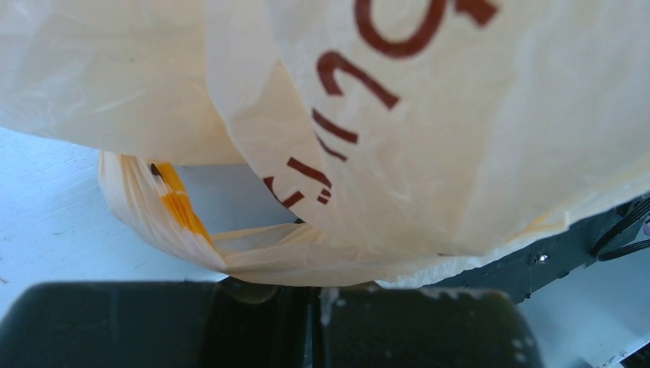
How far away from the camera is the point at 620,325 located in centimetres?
47.5

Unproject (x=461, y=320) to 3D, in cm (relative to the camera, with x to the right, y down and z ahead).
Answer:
(1.3, 1.2, 3.1)

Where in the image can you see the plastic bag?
[461, 153]

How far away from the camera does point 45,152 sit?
98 millimetres

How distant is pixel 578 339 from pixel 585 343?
40 mm

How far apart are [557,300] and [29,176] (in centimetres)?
40.6

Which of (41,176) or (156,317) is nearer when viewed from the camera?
(156,317)

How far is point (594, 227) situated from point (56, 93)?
35.0 cm

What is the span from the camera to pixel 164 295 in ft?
0.106

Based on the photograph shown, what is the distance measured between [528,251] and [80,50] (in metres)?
0.278

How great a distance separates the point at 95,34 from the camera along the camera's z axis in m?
0.086

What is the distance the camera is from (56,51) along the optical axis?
0.086 meters

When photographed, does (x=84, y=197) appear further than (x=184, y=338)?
Yes

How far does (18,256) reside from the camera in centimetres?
11.0

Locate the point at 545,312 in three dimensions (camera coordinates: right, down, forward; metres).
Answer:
(0.221, 0.123, 0.325)

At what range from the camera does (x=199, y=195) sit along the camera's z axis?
12.5 centimetres

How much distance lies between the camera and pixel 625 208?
0.866ft

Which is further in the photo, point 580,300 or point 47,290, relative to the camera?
point 580,300
